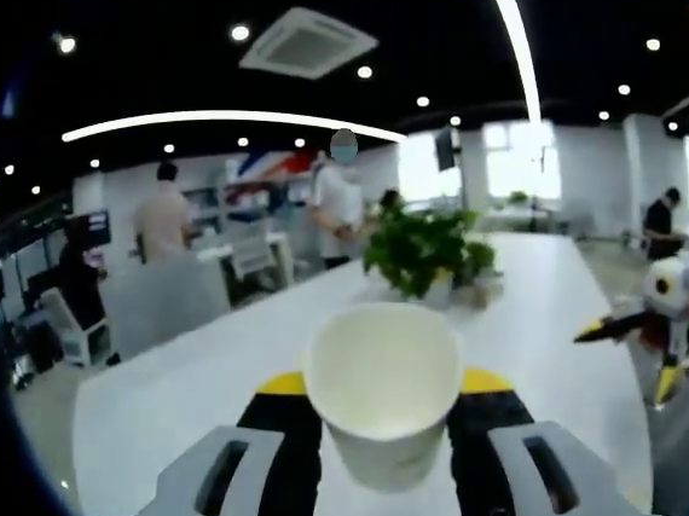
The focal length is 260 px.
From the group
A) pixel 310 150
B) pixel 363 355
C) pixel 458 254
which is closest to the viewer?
pixel 363 355

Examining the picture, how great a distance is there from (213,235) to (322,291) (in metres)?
4.37

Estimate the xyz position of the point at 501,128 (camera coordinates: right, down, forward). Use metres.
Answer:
(3.156, -2.733, 4.135)

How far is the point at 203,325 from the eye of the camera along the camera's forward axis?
825mm

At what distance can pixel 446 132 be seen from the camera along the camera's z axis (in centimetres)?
174.3

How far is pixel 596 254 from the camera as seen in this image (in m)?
2.56

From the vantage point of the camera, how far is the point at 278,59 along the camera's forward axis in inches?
70.12

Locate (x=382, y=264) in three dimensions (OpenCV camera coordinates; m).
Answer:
(0.108, 0.017, 0.728)

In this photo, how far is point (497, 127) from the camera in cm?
418.7

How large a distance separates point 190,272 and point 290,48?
1.99m

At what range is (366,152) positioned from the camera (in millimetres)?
6436

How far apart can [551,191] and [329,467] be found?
5539 millimetres

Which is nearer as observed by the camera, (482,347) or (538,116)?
(482,347)

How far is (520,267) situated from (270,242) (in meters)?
2.57

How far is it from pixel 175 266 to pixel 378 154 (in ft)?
20.42

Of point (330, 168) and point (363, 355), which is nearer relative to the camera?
point (363, 355)

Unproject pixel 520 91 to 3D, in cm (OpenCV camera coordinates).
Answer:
(300.4, -303.1, 306.1)

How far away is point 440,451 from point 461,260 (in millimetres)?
495

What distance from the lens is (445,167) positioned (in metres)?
1.97

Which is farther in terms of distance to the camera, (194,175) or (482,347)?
(194,175)

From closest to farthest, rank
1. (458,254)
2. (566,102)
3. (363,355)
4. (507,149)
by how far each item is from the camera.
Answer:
(363,355), (458,254), (566,102), (507,149)

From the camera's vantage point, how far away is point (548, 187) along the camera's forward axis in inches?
147.63

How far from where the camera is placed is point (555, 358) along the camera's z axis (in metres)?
0.37
